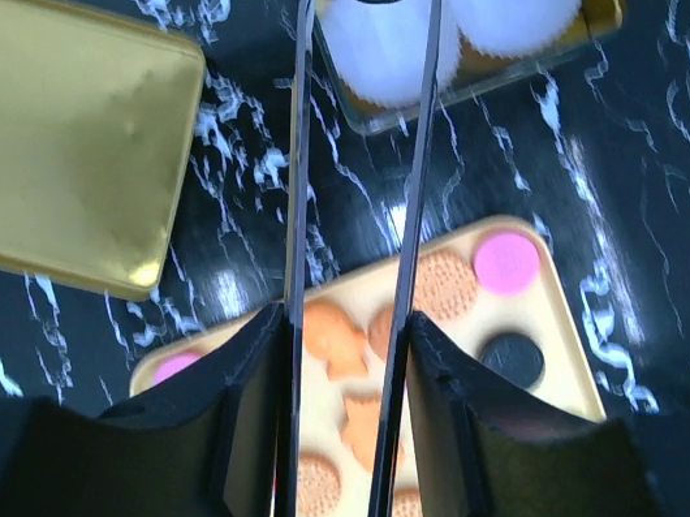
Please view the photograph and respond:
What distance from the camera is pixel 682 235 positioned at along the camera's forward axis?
13.80 inches

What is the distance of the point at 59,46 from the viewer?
331mm

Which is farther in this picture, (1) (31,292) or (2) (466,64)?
(1) (31,292)

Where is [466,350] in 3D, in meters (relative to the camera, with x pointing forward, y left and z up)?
(0.359, -0.087, -0.066)

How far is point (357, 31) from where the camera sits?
0.319 meters

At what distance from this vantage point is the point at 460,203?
1.142 ft

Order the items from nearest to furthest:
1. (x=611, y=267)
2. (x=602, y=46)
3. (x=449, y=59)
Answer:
1. (x=449, y=59)
2. (x=602, y=46)
3. (x=611, y=267)

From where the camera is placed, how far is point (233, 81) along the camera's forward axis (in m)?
0.337

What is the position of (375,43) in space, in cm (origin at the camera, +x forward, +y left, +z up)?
(32.2, -2.0, 13.8)

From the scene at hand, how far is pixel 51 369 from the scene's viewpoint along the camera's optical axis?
36.6cm

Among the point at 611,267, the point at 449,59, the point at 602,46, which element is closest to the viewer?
the point at 449,59

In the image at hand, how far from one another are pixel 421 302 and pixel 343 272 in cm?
5.8

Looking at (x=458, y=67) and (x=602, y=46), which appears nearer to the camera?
(x=458, y=67)

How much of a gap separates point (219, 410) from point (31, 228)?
0.340 meters

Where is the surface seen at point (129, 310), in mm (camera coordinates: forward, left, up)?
(359, 152, -37)

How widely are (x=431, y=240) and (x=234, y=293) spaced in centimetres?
14.2

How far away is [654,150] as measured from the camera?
0.342m

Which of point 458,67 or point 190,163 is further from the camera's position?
point 190,163

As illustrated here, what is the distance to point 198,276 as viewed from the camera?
356 mm

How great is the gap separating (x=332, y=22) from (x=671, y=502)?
1.059 feet

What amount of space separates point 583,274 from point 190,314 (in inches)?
10.99

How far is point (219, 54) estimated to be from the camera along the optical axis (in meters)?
0.334

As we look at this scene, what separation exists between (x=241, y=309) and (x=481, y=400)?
0.964ft
